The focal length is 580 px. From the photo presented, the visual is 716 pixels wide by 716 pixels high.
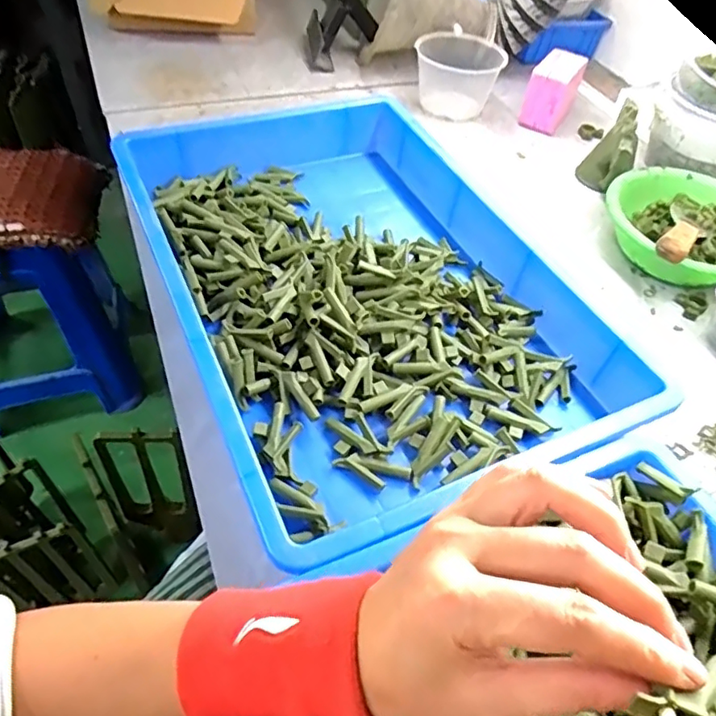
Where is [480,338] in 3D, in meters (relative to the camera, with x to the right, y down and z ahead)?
(0.125, -0.020, 0.586)

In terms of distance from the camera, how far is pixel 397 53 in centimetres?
98.4

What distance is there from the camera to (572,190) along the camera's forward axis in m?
0.852

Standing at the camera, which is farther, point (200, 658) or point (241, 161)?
point (241, 161)

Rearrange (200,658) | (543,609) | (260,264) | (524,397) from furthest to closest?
(260,264) → (524,397) → (200,658) → (543,609)

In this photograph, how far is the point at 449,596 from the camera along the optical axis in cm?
20.1

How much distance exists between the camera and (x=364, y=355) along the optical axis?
0.556m

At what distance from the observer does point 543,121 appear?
0.913m

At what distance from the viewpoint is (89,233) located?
1069mm

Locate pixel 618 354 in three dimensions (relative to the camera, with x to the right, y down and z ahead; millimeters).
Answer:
(244, -3, 540)

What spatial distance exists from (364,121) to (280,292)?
352 mm

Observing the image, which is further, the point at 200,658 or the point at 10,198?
the point at 10,198

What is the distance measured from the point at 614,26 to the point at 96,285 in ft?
4.019

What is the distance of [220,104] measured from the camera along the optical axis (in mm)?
908

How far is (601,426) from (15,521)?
114.2 cm

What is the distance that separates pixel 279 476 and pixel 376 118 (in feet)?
1.786

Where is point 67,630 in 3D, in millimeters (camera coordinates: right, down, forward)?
(-154, 144, 305)

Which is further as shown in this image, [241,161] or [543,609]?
[241,161]

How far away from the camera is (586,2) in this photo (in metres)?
1.088

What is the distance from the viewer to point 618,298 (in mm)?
662

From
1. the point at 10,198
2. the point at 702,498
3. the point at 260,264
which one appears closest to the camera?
the point at 702,498

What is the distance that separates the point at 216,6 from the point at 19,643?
1.328 m

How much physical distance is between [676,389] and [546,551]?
356 millimetres
